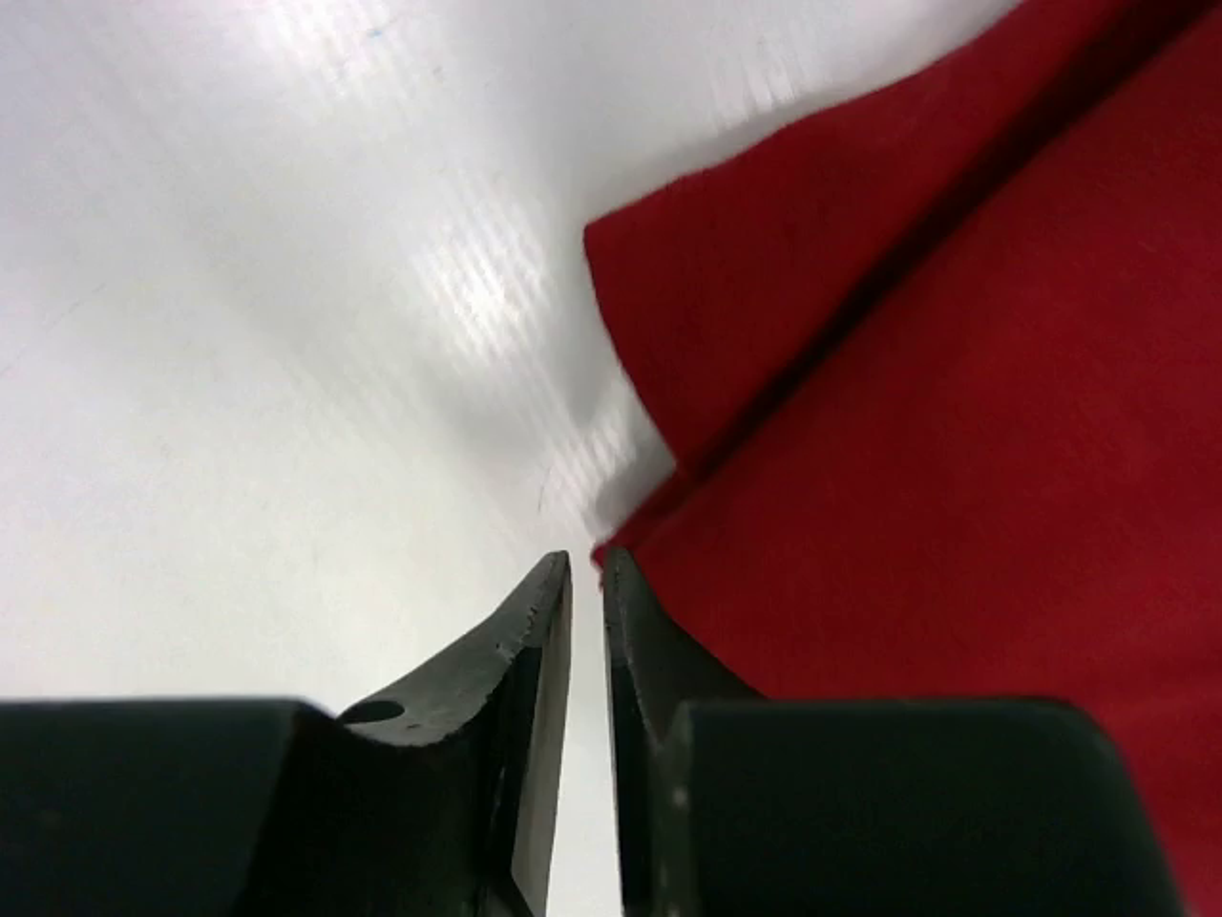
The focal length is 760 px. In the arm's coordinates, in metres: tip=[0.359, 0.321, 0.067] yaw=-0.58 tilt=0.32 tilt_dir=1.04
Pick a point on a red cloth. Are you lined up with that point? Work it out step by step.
Red cloth: pixel (951, 491)
Going straight down, the gripper lands at: (595, 473)
Error right in the image ~ 0.072 m
Error up in the image ~ 0.011 m, ignoring height (the point only appears below the landing spot because of the viewpoint)
Image right, in the arm's axes = (cos(yaw), sin(yaw)) = (cos(-0.58), sin(-0.58)) = (0.836, -0.548)
Image up, in the arm's axes = (-sin(yaw), cos(yaw)) = (0.548, 0.836)
Move = error right * image right + error up * image up = 0.072 * (0.836, -0.548) + 0.011 * (0.548, 0.836) = (0.066, -0.030) m
New position = tip + move = (0.359, 0.321) + (0.066, -0.030) = (0.425, 0.291) m
Length of the move = sqrt(0.066**2 + (-0.030)**2) = 0.072 m
Lined up (within 0.02 m)? 0.072 >= 0.02, so no
